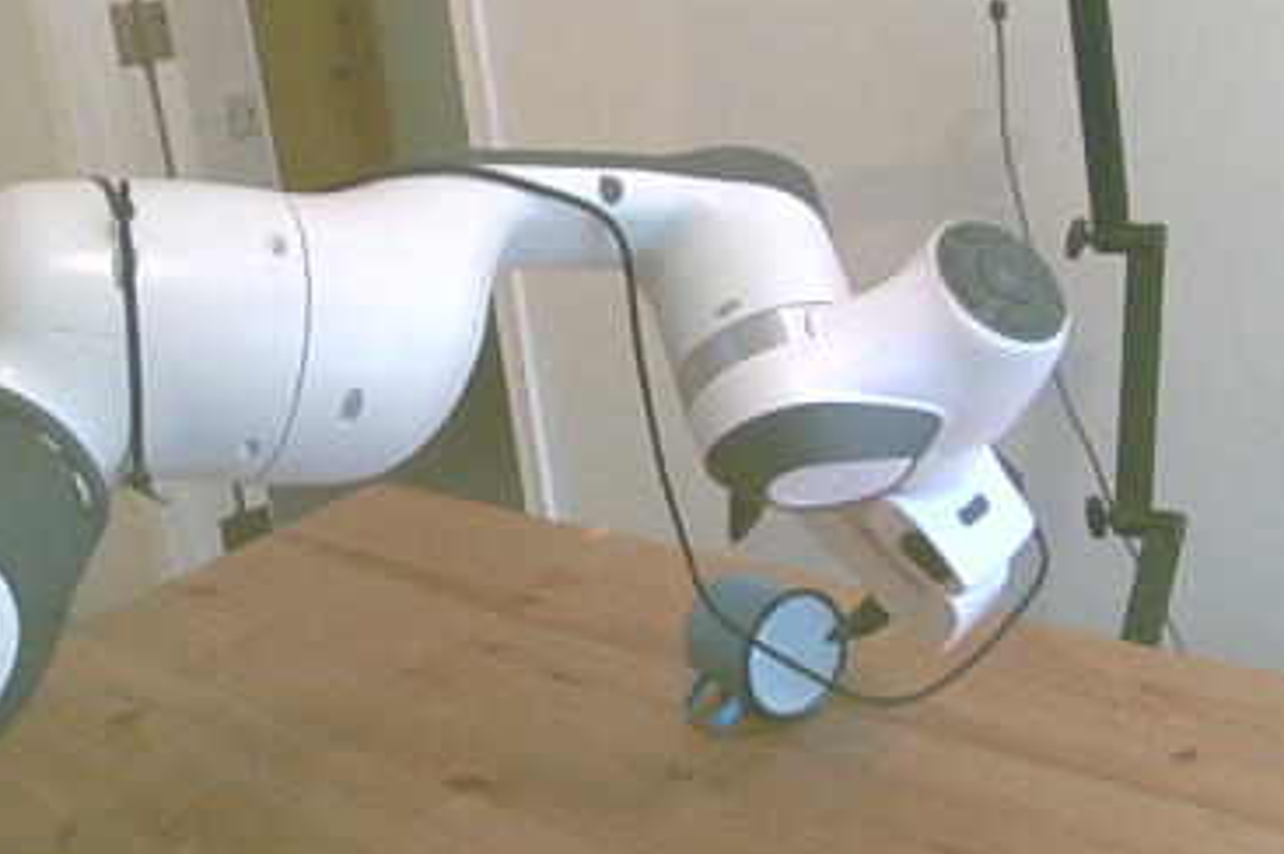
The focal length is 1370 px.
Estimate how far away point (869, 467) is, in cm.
61.5
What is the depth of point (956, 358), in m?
0.601
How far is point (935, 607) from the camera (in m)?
0.750
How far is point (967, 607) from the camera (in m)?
0.720
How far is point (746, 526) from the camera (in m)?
0.883
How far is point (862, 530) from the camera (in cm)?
77.0
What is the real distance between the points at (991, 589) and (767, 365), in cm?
22.1
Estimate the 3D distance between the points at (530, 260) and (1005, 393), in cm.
22.3
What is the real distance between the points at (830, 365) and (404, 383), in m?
0.213
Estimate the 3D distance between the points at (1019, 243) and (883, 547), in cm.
21.5
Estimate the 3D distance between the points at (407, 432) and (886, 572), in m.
0.382
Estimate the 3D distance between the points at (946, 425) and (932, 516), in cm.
9.2
